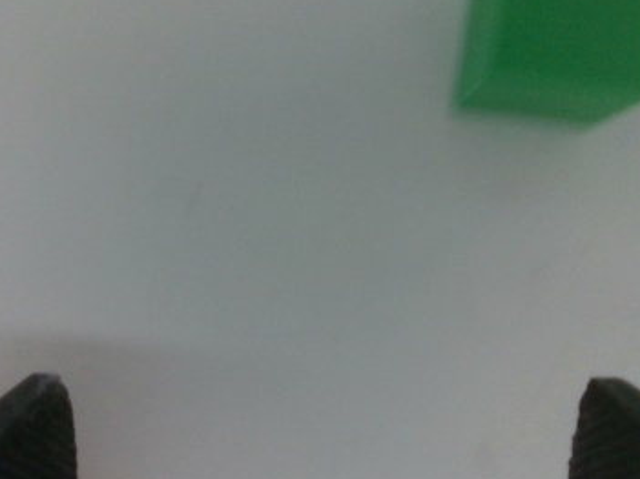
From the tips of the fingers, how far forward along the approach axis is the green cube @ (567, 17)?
About 6.0 inches.
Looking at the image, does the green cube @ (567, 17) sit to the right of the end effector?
Yes.
